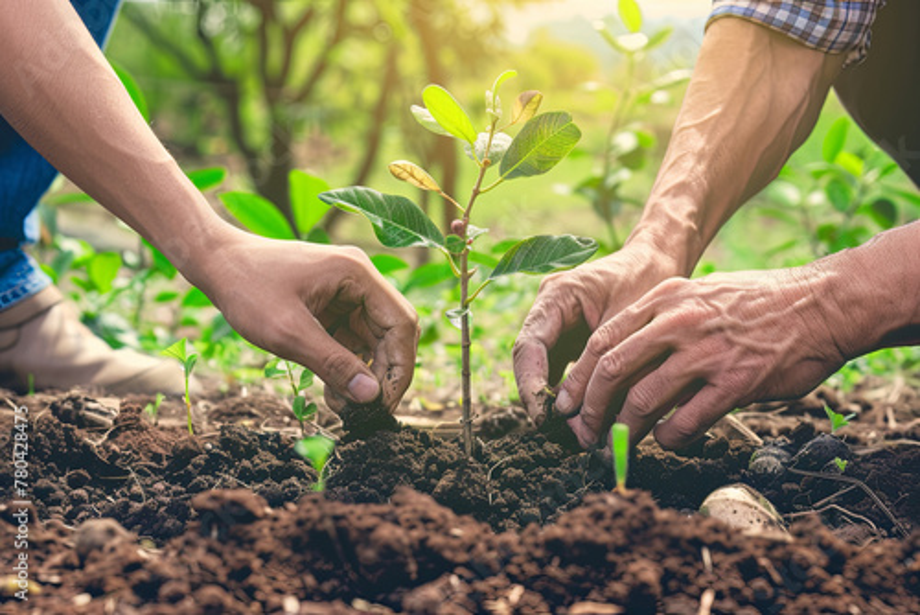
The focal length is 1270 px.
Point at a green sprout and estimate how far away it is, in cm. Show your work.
Pixel: (460, 236)
Endpoints: (468, 453), (501, 74)
Apparent size = sqrt((501 - 468)^2 + (453 - 74)^2) = 380 px
Actual size: about 21.6 cm
Distance = focal length * actual size / apparent size = 1270 * 21.6 / 380 = 72.2 cm
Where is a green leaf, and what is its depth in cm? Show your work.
Pixel: (389, 216)
Endpoints: (324, 192), (442, 242)
Apparent size = sqrt((442 - 324)^2 + (242 - 192)^2) = 128 px
Actual size: about 7.3 cm
Distance = focal length * actual size / apparent size = 1270 * 7.3 / 128 = 72.4 cm
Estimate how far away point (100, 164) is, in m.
0.707
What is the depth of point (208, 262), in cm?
69.9
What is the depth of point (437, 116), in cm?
70.8
